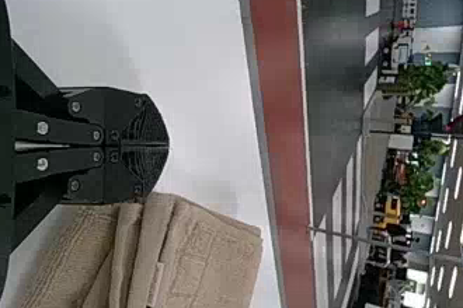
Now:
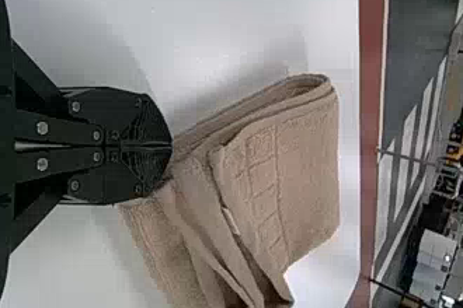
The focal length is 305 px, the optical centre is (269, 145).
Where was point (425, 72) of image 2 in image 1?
[345, 150]
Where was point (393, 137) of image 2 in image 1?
[323, 214]
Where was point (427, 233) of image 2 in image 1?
[368, 307]
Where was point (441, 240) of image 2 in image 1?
out of view
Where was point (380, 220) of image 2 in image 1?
[321, 303]
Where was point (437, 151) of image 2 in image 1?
[365, 222]
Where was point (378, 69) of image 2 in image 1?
[302, 151]
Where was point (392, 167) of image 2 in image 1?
[326, 243]
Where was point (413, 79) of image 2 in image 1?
[335, 157]
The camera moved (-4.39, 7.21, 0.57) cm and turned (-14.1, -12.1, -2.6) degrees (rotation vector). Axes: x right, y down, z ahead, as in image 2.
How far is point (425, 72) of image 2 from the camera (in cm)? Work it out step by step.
Match in image 1: (345, 150)
Lens distortion: small
Without the rotation = (345, 150) rotated by (14.1, 12.1, 2.6) degrees = (423, 76)
Disparity in y = 76 - 72 = 4 px, too small to triangulate
Estimated depth ≈ 438.2 cm
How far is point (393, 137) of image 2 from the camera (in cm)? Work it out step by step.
Match in image 1: (323, 214)
Lens distortion: small
Without the rotation = (323, 214) rotated by (14.1, 12.1, 2.6) degrees = (389, 143)
Disparity in y = 143 - 137 = 6 px, too small to triangulate
Estimated depth ≈ 383.0 cm
